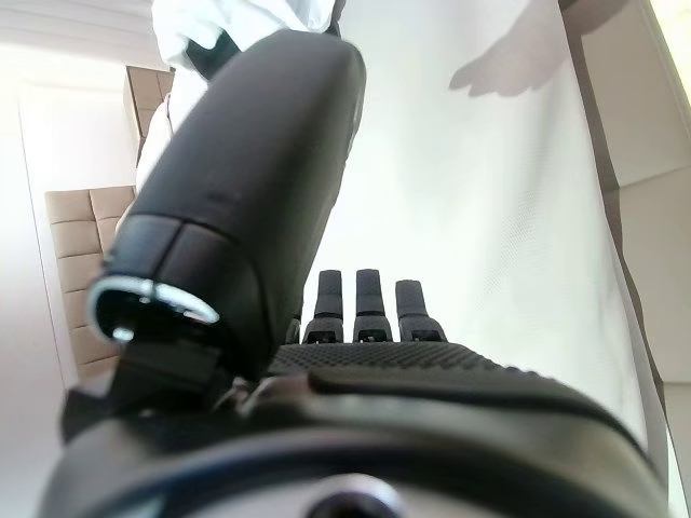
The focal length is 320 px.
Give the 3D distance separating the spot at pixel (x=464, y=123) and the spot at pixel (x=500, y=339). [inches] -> Approx. 9.7 inches.
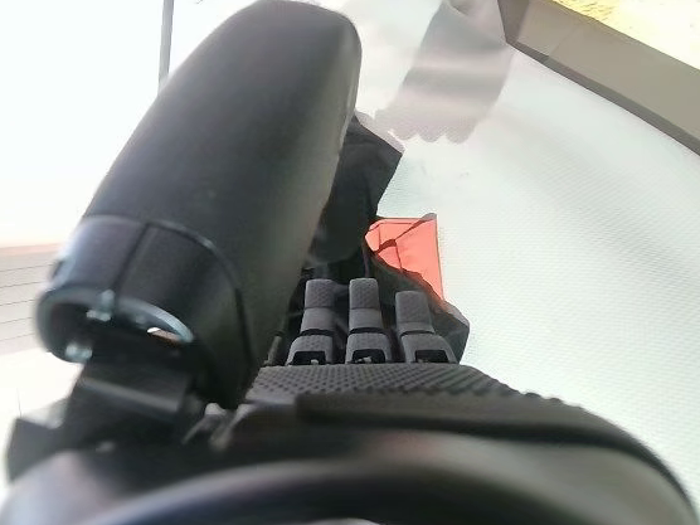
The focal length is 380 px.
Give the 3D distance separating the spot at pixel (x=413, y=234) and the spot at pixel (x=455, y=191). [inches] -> Approx. 2.6 inches.
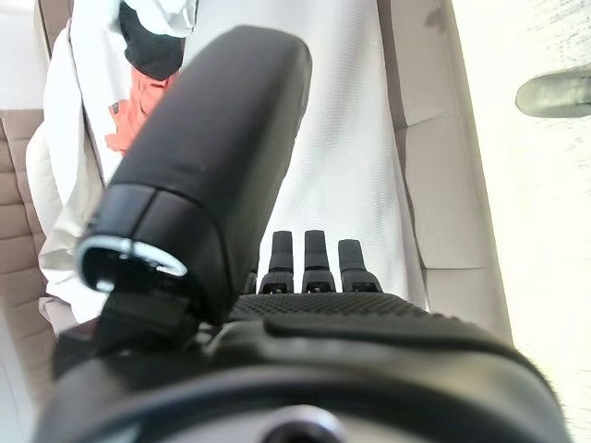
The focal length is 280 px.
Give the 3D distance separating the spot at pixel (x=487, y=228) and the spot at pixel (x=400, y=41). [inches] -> Approx. 12.8 inches.
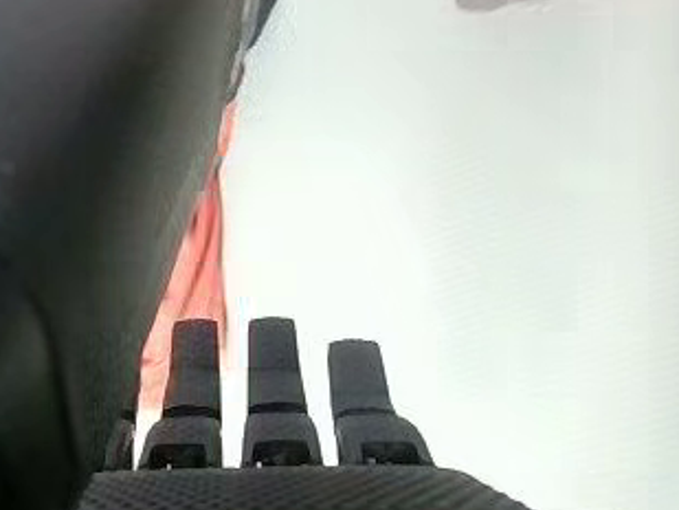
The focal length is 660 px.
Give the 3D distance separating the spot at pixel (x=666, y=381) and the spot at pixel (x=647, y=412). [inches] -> Approx. 0.7 inches.
